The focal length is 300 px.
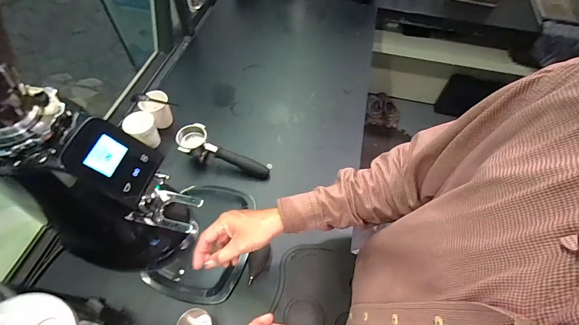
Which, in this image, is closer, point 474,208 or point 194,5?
point 474,208

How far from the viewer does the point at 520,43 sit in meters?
1.275

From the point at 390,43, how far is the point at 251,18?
2.211 feet

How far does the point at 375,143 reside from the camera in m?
2.052

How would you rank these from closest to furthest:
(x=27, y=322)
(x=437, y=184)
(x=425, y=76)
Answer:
(x=27, y=322), (x=437, y=184), (x=425, y=76)

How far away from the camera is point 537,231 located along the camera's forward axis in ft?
0.658

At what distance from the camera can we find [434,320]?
0.265 meters

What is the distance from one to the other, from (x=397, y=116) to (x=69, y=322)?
6.736 feet

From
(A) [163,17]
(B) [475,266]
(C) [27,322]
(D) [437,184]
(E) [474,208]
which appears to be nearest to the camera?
(B) [475,266]

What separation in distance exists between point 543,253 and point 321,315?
1.489ft

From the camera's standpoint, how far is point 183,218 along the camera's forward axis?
660mm

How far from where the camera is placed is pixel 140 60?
1.849 m

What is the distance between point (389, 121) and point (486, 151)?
1.874m

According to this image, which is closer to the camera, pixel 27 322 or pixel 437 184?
pixel 27 322

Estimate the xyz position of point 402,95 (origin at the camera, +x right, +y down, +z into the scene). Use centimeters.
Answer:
(83.8, -50.3, 223.1)

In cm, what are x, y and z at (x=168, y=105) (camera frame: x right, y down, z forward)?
(-30.3, -14.3, 74.8)

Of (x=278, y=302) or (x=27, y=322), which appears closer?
(x=27, y=322)

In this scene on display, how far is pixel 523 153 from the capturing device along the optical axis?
243 millimetres

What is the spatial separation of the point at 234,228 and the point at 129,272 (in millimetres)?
311

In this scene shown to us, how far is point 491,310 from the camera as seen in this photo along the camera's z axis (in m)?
0.208

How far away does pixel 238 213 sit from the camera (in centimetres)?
47.7

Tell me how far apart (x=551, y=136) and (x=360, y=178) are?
0.267 m

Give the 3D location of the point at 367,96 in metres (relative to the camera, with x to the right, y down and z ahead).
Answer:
(0.565, -0.477, 2.176)
